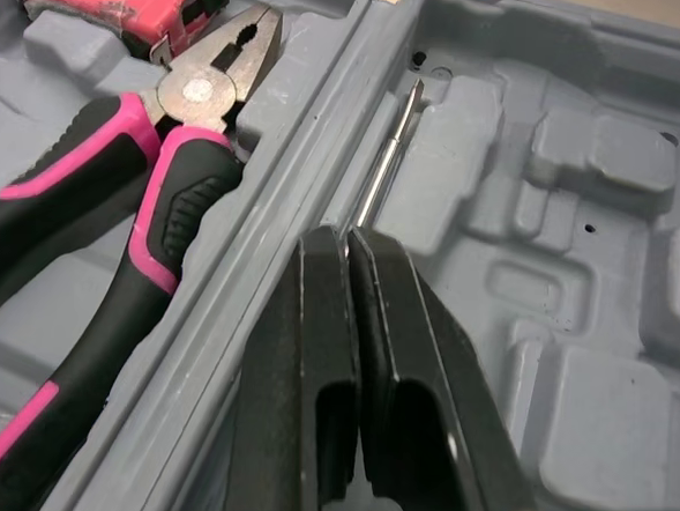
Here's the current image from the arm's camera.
* **farther of the spot at [602, 374] and the spot at [180, 0]:** the spot at [180, 0]
* **nearer to lens (the spot at [307, 53] / the spot at [107, 442]):** the spot at [107, 442]
* **proximity winner the thin metal rod seen at [385, 156] vs the spot at [159, 234]:** the spot at [159, 234]
* **the spot at [588, 331] distance to camera:** 102 millimeters
* **3D dist the spot at [159, 234] to the thin metal rod seen at [385, 156]:** 61 millimeters
* **viewer distance to the spot at [445, 136]:** 123 millimeters
